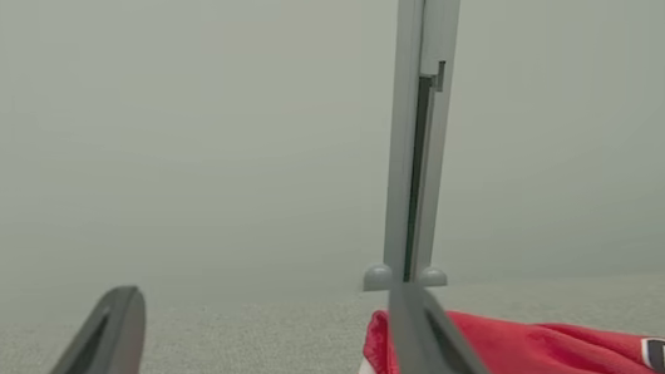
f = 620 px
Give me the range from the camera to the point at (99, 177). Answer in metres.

0.727 m

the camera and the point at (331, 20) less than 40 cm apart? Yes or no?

no

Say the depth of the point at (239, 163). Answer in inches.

29.6 in

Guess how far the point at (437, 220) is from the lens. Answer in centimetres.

80.7 cm

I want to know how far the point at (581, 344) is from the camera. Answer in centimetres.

28.1 cm

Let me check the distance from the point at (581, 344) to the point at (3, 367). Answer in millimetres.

354 mm

